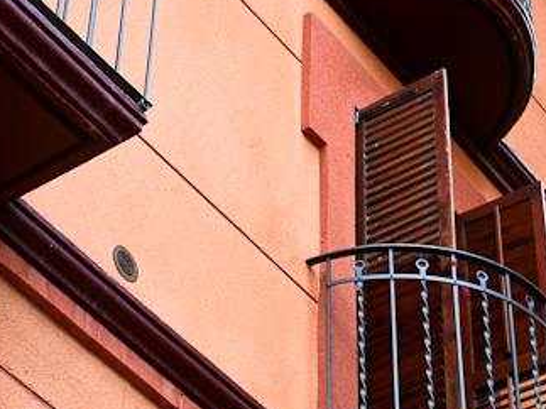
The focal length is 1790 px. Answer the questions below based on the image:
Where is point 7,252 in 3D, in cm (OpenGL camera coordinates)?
(-126, -23, -861)

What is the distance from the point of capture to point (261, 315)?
10217mm

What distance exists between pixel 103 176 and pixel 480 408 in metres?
3.15

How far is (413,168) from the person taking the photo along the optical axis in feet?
37.8

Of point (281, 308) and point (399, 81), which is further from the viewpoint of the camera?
point (399, 81)

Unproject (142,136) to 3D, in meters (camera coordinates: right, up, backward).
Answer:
(-0.72, 0.38, -9.89)

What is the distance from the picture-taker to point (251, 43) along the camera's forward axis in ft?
37.0

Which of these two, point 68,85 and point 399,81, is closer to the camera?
point 68,85

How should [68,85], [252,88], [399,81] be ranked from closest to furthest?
1. [68,85]
2. [252,88]
3. [399,81]

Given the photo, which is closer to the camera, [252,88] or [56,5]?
[56,5]

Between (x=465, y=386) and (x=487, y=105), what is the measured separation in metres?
3.27

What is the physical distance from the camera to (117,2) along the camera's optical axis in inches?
397

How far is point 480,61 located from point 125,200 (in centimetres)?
437

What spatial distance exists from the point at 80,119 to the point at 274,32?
3.74 m

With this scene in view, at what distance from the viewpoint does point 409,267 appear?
11.2 m

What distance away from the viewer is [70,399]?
8595mm

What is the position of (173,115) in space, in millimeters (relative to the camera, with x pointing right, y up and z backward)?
(-569, 507, -10242)

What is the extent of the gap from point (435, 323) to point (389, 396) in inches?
20.3

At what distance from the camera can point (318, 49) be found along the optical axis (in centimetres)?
1197

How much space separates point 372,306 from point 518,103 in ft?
9.93

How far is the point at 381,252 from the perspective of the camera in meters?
11.2

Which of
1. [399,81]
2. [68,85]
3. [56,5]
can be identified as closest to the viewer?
[68,85]

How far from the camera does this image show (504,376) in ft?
36.2
